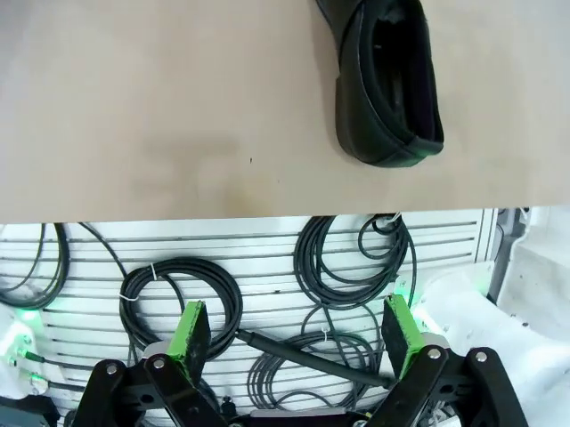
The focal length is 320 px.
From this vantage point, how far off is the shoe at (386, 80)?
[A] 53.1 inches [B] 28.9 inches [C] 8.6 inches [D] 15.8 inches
[C]
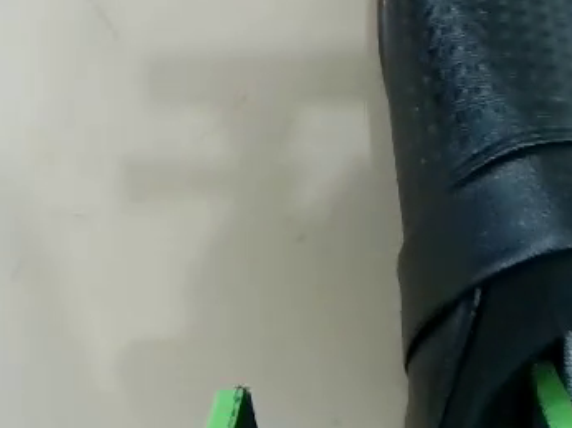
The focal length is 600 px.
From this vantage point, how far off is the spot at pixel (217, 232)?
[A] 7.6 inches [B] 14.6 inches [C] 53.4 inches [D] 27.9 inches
[A]
